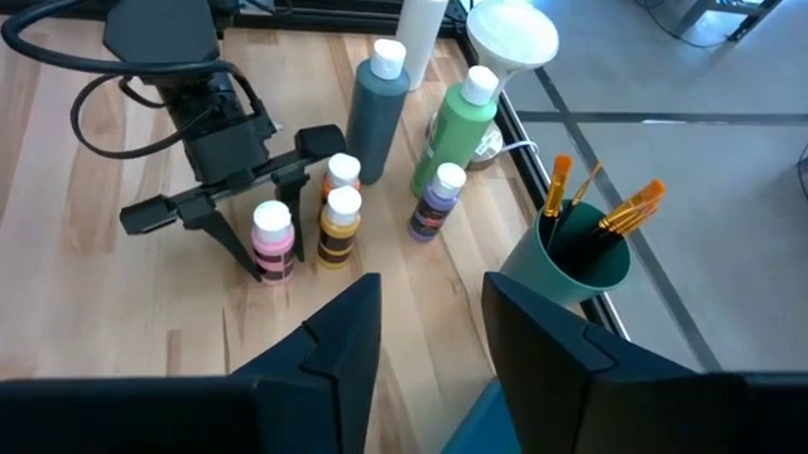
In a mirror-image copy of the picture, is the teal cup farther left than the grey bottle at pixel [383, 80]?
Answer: Yes.
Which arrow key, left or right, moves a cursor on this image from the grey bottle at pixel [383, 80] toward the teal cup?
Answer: Right.
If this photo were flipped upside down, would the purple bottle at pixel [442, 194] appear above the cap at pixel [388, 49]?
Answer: Yes.
